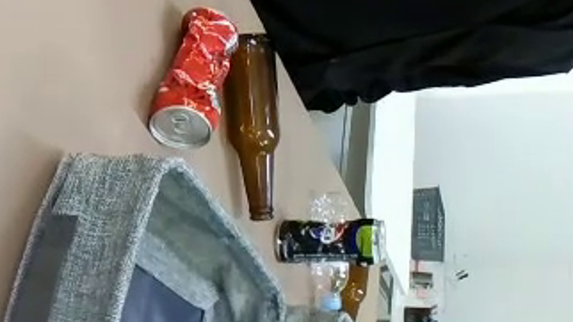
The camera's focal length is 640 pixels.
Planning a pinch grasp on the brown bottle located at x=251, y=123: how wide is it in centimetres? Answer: 5.4
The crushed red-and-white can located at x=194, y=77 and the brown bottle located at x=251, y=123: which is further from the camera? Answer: brown bottle
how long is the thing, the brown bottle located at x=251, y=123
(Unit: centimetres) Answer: 19.5
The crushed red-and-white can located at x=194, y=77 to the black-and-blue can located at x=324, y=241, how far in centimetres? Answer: 33.0
